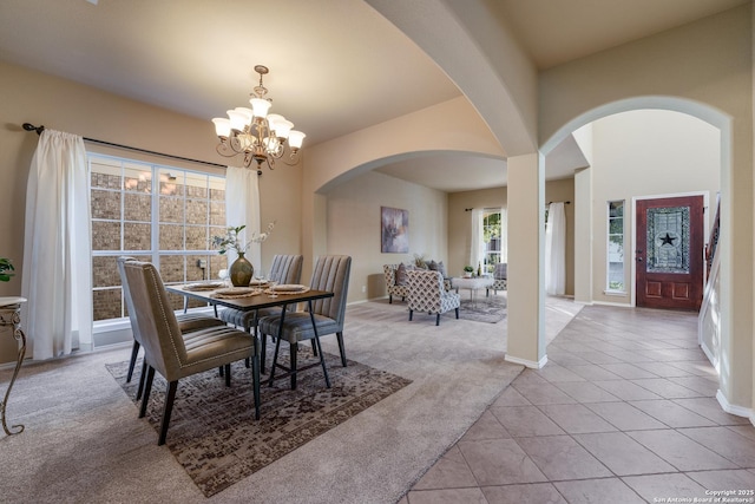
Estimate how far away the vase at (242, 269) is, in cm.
265.8
